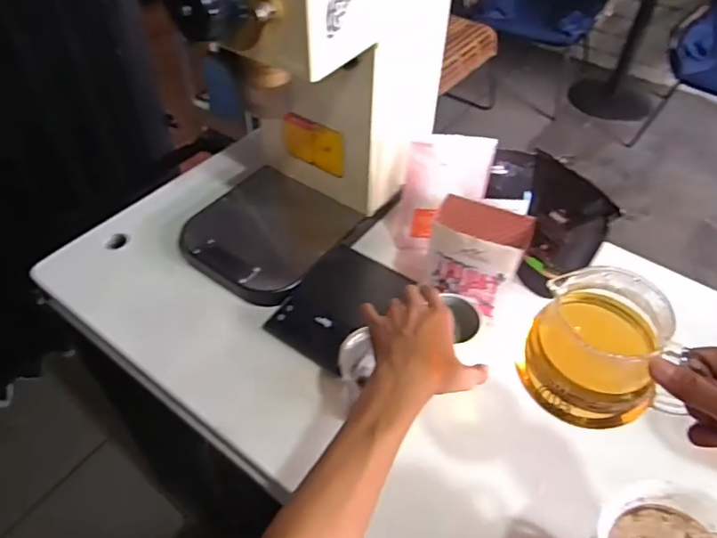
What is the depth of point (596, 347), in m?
0.358
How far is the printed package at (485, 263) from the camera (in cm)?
70.4
